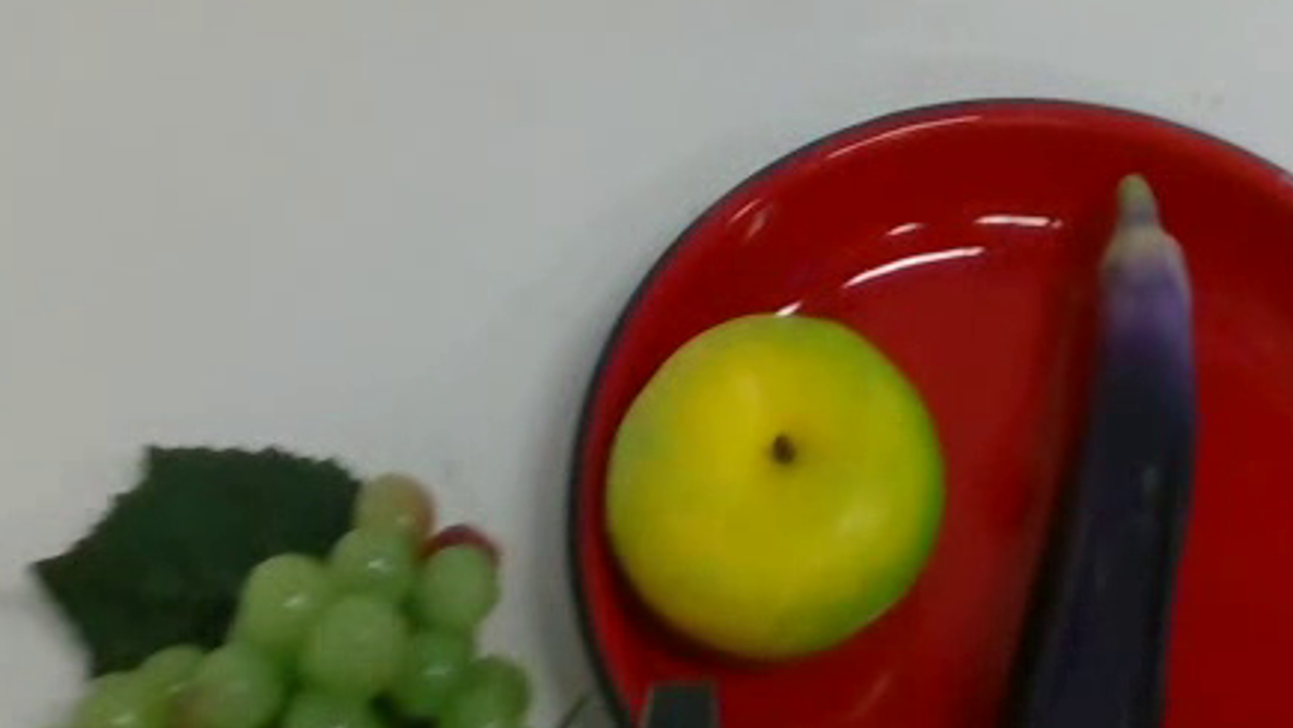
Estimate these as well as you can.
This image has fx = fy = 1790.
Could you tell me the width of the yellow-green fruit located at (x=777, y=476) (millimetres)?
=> 80 millimetres.
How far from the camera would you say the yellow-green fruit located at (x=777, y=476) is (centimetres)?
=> 41.1 centimetres.
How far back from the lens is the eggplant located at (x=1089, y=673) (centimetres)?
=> 42.3 centimetres.
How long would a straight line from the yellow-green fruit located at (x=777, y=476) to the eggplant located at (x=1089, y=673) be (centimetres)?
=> 8.7 centimetres.
